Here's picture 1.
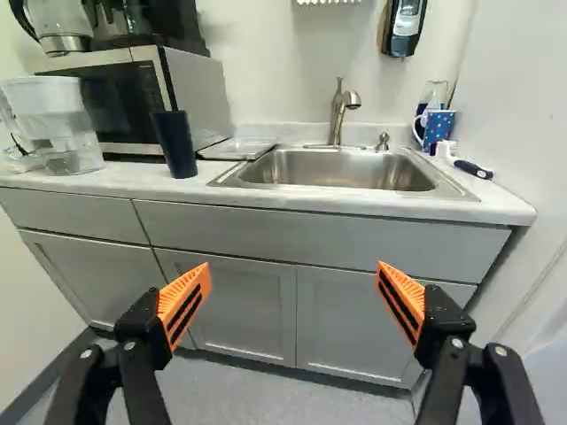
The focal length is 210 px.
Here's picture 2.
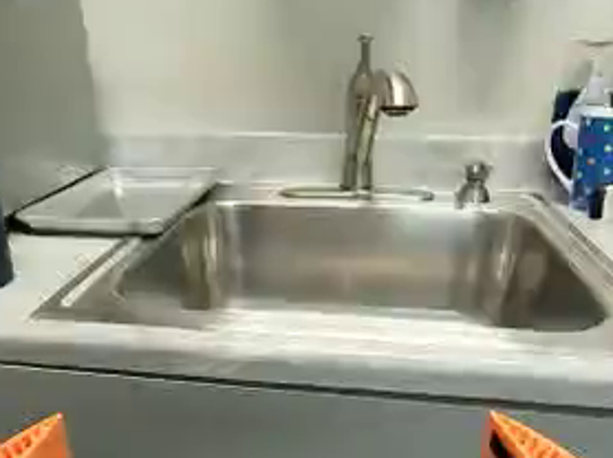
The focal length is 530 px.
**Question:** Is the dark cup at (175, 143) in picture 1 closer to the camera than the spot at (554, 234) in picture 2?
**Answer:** Yes.

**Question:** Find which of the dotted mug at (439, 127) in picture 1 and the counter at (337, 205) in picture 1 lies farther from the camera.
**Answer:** dotted mug

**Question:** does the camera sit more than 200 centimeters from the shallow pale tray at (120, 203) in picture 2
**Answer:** No.

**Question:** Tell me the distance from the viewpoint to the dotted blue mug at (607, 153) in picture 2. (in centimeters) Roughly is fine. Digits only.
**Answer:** 81

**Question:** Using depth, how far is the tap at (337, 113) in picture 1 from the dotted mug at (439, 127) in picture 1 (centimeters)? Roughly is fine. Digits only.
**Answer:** 36

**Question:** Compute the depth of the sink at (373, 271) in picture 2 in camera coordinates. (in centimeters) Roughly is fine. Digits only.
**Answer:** 90

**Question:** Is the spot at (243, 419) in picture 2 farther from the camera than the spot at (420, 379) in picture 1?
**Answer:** No.

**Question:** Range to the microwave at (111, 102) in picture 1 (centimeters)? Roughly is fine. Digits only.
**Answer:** 63

